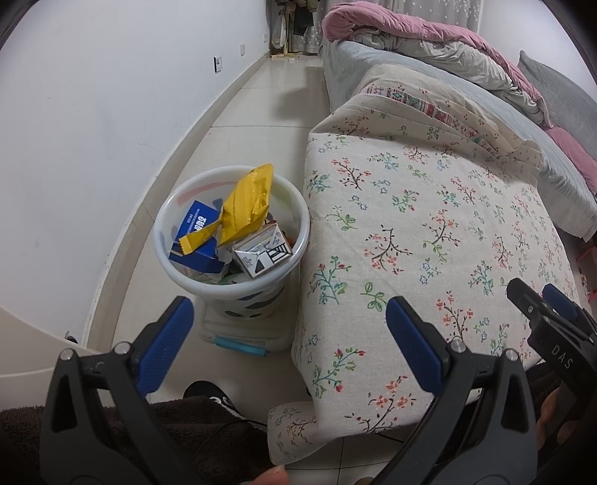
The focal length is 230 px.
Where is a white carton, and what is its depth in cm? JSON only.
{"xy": [261, 256], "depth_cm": 21.4}
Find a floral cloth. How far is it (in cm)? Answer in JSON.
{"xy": [429, 231], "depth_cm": 23.6}
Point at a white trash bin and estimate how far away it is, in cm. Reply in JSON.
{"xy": [299, 239], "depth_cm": 24.4}
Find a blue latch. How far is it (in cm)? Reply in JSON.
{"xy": [241, 347], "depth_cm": 33.6}
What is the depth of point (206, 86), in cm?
85.0
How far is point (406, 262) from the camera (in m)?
0.212
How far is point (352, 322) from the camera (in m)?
0.179
